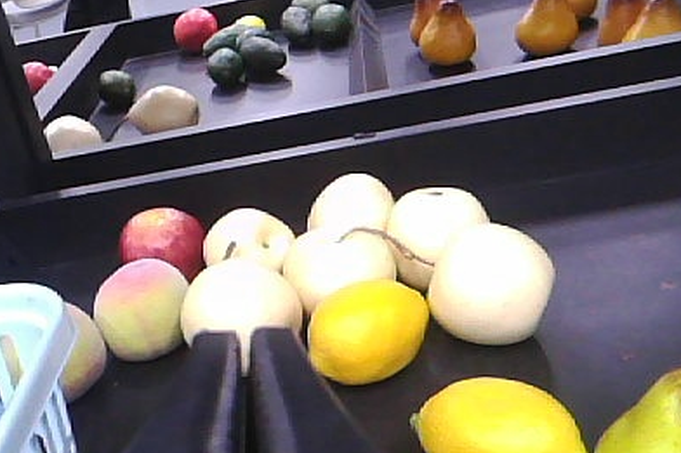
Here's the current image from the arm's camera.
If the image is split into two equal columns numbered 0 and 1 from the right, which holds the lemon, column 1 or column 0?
column 0
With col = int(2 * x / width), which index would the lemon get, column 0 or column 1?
column 1
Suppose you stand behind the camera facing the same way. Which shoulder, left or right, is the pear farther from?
left
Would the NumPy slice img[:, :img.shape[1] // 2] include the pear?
no
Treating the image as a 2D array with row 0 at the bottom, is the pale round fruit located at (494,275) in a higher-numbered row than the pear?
no
